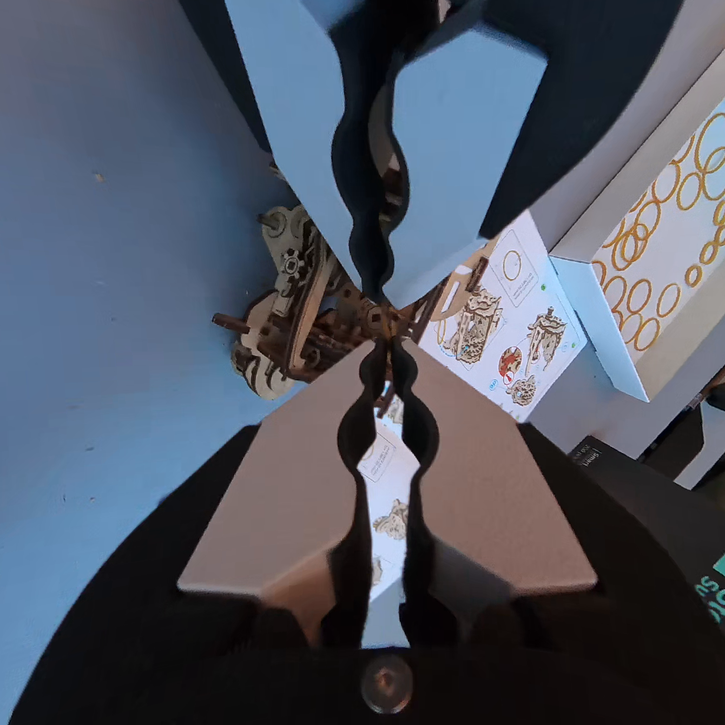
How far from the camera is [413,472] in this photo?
0.934ft

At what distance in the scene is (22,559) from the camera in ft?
0.676

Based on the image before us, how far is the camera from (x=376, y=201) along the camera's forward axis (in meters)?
0.122

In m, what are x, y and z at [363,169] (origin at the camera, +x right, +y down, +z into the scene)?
(0.001, -0.050, 0.116)

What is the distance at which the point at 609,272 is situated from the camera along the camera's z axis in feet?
1.020

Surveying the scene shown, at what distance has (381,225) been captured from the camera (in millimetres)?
139

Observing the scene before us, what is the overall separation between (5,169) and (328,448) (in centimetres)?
15.5

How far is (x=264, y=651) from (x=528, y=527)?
0.044 m

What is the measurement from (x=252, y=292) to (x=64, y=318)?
72 millimetres

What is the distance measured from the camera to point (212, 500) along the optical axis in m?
0.080

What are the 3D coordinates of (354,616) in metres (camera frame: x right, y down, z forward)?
(-0.004, 0.177, 0.296)

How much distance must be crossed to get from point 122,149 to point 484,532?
180 mm

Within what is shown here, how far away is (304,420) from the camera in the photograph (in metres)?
0.099

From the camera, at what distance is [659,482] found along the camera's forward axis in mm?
317

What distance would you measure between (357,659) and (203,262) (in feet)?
0.577

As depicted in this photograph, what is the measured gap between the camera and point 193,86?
0.172m

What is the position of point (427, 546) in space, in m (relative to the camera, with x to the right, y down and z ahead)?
(0.011, 0.030, 0.069)
